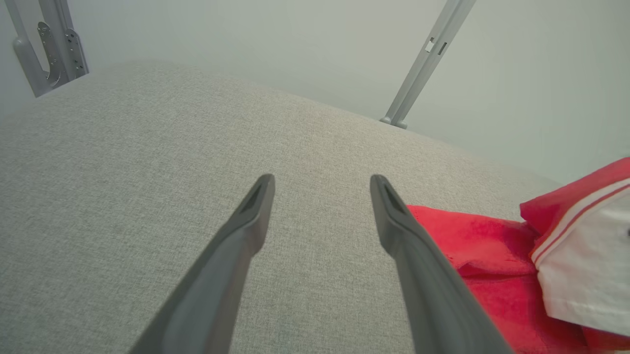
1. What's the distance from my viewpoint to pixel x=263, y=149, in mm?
Somewhere near 285 mm.
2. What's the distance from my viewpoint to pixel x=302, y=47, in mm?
Somewhere near 650 mm.
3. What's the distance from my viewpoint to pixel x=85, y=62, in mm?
Somewhere near 640 mm.
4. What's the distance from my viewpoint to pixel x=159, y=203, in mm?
Somewhere near 202 mm.
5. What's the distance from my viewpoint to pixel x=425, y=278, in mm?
Somewhere near 66 mm.
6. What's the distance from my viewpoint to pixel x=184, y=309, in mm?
Somewhere near 56 mm.
